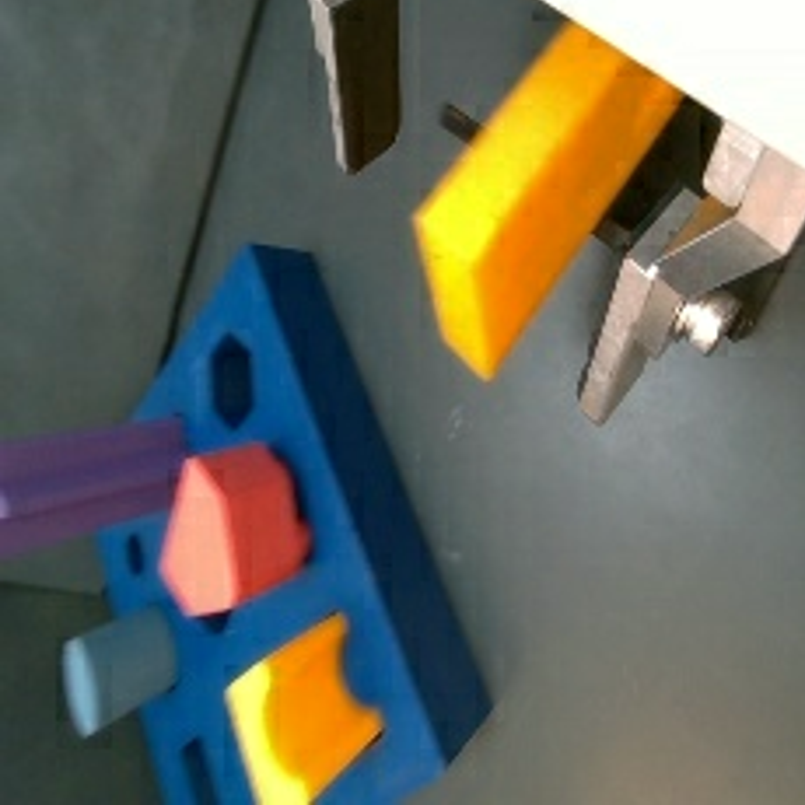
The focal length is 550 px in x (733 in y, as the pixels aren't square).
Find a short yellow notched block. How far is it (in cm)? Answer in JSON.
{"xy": [295, 722], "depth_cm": 25.0}
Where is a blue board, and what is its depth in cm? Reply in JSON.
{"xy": [267, 362], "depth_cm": 30.1}
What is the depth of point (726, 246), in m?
0.094
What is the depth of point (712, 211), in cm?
9.7
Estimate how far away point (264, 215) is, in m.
0.372
